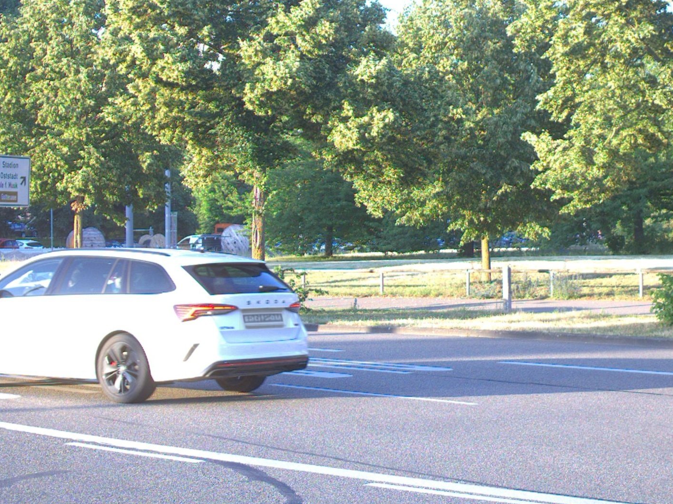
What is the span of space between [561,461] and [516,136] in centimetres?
2641

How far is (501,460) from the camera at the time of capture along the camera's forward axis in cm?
1144

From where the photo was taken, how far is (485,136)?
126ft

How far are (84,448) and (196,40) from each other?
20.5m

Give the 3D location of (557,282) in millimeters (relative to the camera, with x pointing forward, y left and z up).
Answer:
(40591, -5498, -748)

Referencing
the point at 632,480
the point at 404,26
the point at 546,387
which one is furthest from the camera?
the point at 404,26

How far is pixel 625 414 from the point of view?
14.6 m

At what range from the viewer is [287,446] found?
12193 mm

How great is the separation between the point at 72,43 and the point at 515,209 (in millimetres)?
12831

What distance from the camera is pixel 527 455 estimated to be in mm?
11766

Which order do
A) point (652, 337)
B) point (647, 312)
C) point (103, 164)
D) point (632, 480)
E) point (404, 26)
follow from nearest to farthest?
point (632, 480)
point (652, 337)
point (647, 312)
point (404, 26)
point (103, 164)

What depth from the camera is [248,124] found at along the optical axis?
33.3m

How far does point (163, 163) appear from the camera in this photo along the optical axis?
147 ft

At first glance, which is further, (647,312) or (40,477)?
(647,312)

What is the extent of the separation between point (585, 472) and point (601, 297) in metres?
25.5

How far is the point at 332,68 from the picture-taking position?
3254cm

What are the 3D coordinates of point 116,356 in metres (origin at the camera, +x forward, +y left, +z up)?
(15.44, 2.06, -0.97)

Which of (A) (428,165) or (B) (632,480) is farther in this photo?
(A) (428,165)

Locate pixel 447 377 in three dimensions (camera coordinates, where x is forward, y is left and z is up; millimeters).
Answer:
(18787, -1271, -1428)

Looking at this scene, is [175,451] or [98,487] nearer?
[98,487]

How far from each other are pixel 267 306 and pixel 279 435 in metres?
1.99

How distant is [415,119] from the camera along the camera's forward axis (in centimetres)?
3234

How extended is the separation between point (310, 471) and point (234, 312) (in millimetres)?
3803
